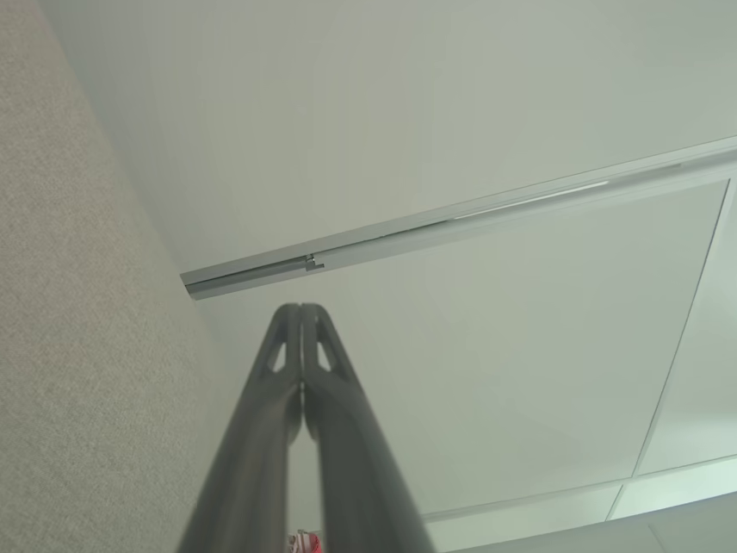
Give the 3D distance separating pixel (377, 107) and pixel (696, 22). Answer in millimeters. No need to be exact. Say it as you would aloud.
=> three hundred eighty-eight millimetres
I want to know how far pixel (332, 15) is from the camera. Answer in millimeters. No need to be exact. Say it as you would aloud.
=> four hundred seventy millimetres
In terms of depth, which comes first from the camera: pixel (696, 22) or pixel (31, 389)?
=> pixel (31, 389)
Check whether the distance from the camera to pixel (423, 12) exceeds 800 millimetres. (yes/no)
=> no
